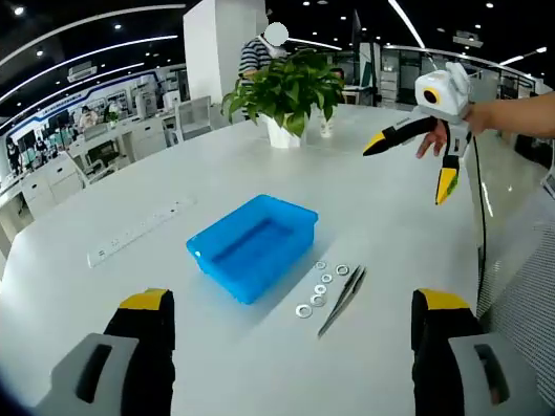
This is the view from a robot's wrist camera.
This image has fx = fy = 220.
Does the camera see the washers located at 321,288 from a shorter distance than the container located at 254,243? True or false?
true

